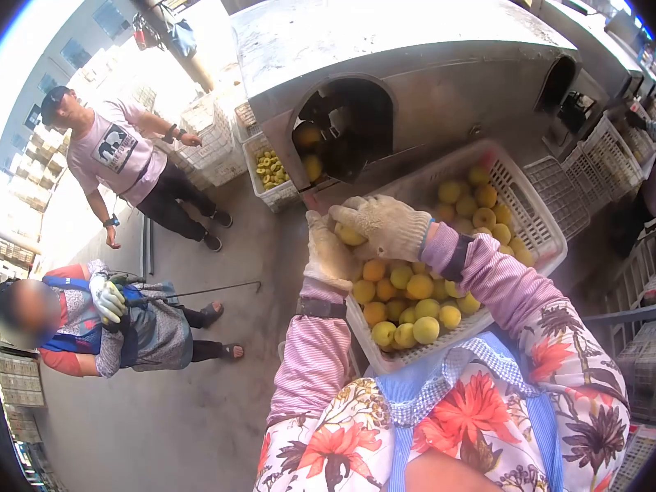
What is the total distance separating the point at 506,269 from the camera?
0.266 meters

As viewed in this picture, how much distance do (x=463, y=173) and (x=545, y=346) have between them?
0.513m

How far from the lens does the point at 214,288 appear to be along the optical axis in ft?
5.416

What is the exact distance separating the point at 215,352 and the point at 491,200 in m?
1.691

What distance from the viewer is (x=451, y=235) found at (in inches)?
12.22

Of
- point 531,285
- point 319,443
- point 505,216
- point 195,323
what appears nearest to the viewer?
point 319,443

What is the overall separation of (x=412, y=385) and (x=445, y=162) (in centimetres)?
48.5

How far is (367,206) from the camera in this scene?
34.8 centimetres

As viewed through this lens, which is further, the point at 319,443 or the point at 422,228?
the point at 422,228

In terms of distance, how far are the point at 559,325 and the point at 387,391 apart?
0.695ft

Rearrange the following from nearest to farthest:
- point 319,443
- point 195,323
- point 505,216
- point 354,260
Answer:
point 319,443 < point 354,260 < point 505,216 < point 195,323

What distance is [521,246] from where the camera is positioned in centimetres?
51.6

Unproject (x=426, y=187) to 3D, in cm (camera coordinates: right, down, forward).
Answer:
(23.6, -14.0, 55.7)

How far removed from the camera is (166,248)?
1.852m

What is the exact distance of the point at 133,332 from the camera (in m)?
0.698

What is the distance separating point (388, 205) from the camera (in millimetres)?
344

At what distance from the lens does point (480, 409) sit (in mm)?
159

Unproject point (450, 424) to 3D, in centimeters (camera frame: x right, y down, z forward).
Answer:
(10.8, 15.6, 16.1)

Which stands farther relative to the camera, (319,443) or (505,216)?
(505,216)

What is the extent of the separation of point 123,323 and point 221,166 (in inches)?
56.96

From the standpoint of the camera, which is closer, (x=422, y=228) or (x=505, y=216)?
(x=422, y=228)

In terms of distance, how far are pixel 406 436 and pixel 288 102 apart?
399mm

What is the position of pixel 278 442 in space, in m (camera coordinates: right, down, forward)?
(-0.055, 0.221, 0.215)
